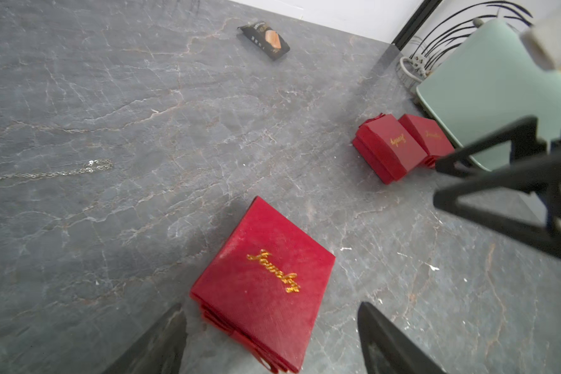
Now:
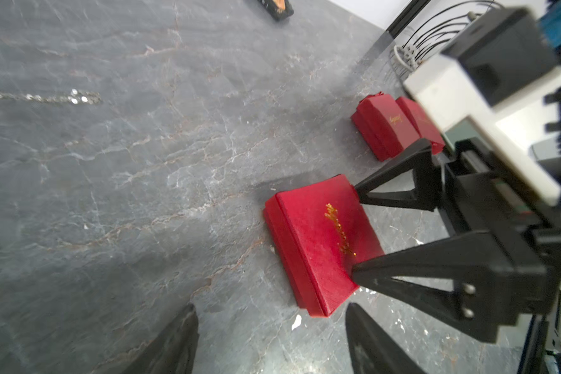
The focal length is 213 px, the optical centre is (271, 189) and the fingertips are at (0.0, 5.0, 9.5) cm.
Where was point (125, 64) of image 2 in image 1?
[133, 129]
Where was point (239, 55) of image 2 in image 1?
[236, 100]
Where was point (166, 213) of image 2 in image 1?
[166, 263]
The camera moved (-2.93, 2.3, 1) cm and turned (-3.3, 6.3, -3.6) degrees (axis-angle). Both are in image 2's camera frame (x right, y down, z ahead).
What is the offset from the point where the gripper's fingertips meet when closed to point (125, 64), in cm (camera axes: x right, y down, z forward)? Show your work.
Match in image 1: (133, 129)
Lens distortion: small, but non-square pixels can throw off triangulation
Depth: about 17.7 cm
Right of the camera: about -12.2 cm
Down from the camera: about -9.8 cm
From the fingertips = (right, down, depth) - fingertips = (-12.2, -9.8, 17.7) - (0.0, 5.0, 9.5) = (-12.2, -14.8, 8.2) cm
Is that point where the fingertips would close? no
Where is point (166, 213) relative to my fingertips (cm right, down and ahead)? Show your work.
Match in image 1: (166, 263)
Lens distortion: small
With the camera's turn undone = (166, 263) rotated by (3.3, -6.3, 3.6) degrees = (133, 246)
Shift in x = 133 - 166 = -33 px
Pixels from centre = 133 - 271 = -138 px
Depth = (focal length * move right - pixels from centre * move ahead) / shift = (213 * (-2.93) - (-138) * 1) / (-33) = (-624.09 - (-138)) / (-33) = -486.09 / (-33) = 14.7 cm
Right of the camera: about -7.2 cm
Down from the camera: about 1.5 cm
From the fingertips = (right, down, depth) - fingertips = (-7.2, 1.5, 14.7) - (0.0, 5.0, 9.5) = (-7.2, -3.5, 5.2) cm
Is that point where the fingertips would close? no
